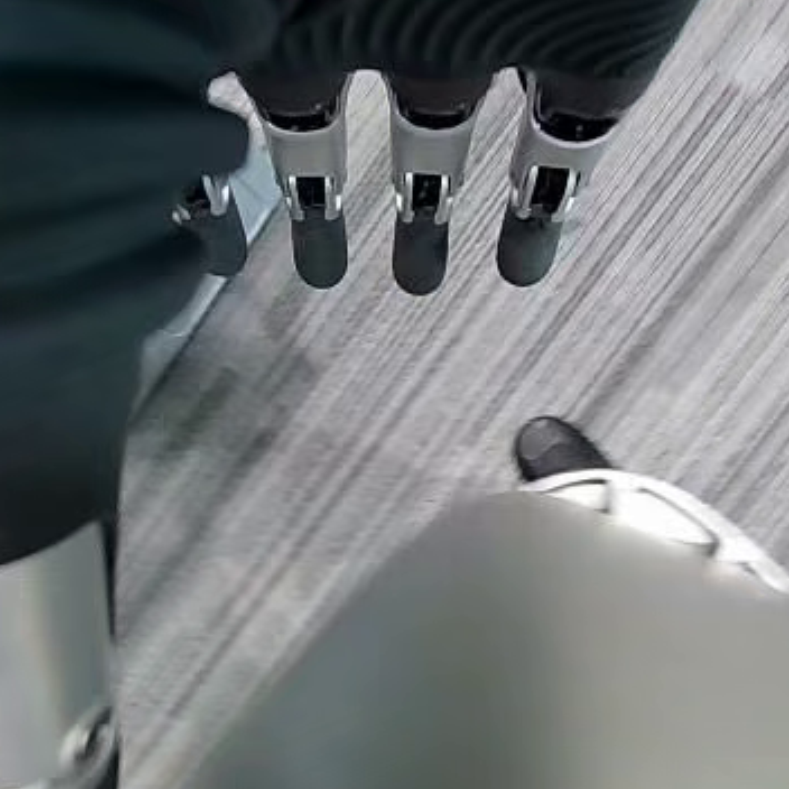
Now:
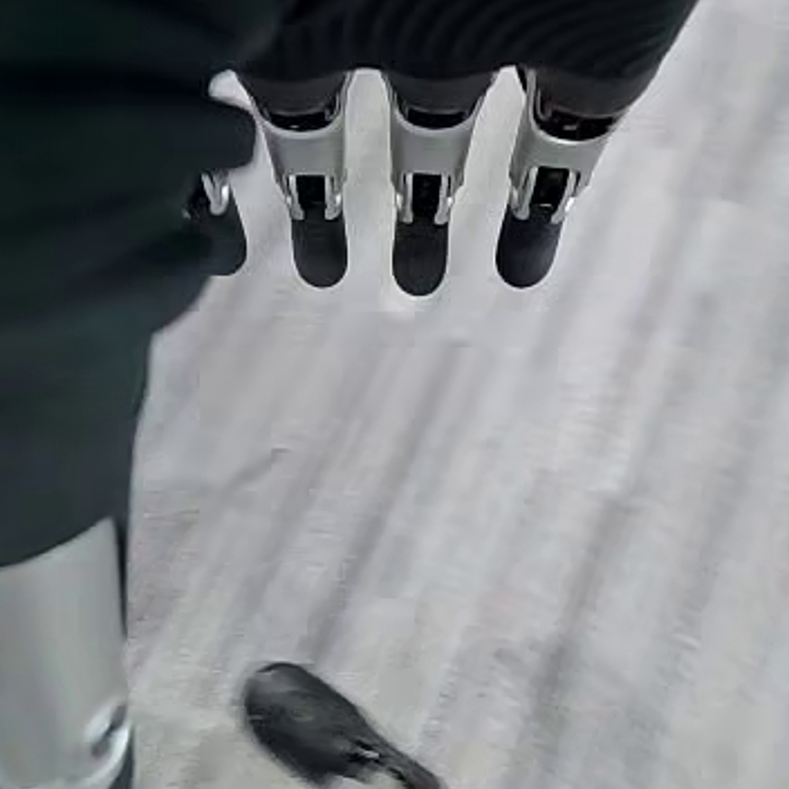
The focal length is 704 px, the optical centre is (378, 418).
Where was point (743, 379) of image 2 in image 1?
out of view
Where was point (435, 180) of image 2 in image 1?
on the gripper
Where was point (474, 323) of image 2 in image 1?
out of view
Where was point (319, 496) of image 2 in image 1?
[610, 262]
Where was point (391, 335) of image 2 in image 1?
[728, 98]
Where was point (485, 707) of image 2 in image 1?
[743, 500]
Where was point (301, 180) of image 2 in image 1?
on the gripper
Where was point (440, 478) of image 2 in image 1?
[749, 266]
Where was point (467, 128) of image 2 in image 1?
on the gripper
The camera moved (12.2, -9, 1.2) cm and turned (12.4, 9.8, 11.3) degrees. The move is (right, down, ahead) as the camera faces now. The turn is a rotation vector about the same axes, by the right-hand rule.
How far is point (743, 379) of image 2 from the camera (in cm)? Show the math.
Match in image 1: out of view, so can't triangulate
Depth ≈ 61.0 cm
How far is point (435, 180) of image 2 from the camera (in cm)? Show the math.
Match in image 1: it moves with the camera, so can't triangulate
Depth ≈ 16.7 cm
